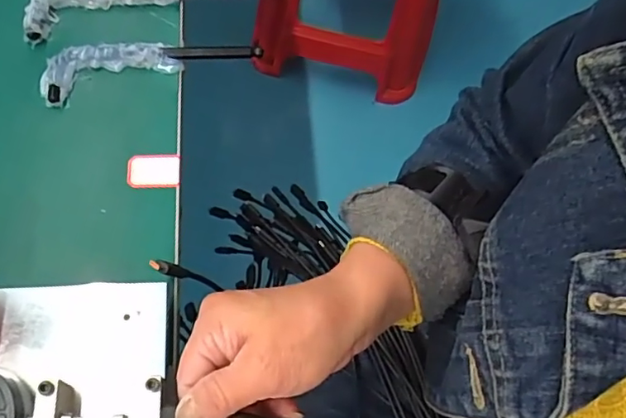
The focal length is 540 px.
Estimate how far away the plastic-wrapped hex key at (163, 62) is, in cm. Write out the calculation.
Endpoints: (45, 102), (259, 48)
Actual size ≈ 16.3 cm
Apparent size = √((259 - 45)² + (102 - 48)²) = 221 px
Depth = focal length · actual size / apparent size = 540 · 16.3 / 221 = 39.8 cm
